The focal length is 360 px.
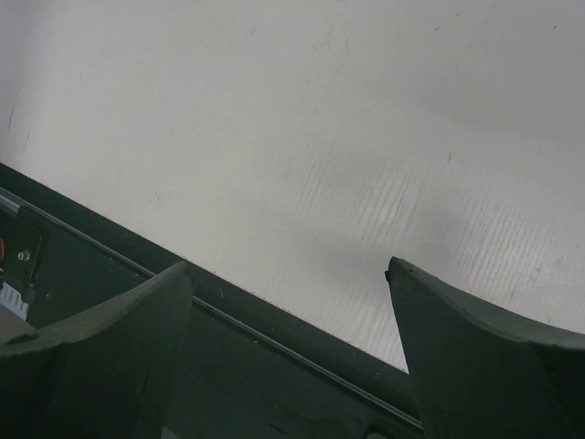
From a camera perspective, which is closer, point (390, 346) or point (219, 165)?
point (390, 346)

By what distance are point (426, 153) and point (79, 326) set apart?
253mm

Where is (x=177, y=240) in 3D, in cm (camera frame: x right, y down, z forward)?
(-11.5, 1.6, 35.4)

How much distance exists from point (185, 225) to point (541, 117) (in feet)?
1.007

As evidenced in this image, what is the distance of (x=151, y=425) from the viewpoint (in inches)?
4.10

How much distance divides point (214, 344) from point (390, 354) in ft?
0.527

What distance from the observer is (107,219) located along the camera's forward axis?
15.31 inches

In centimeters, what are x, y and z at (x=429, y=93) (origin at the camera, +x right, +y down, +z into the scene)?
(10.3, -9.9, 27.0)

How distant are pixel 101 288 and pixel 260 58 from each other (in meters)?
0.292

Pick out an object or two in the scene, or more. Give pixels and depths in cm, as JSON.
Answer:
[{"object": "black rail", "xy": [274, 366], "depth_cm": 31.2}]

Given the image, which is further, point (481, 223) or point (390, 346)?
point (390, 346)

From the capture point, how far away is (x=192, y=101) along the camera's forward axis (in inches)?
13.72

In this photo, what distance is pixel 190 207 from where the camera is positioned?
1.143ft

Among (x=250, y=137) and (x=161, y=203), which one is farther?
(x=161, y=203)

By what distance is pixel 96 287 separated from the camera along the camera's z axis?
0.389 m

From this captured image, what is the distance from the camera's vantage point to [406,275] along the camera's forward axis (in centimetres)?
12.5

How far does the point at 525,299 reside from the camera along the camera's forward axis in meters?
0.246

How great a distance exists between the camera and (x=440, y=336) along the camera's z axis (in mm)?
97
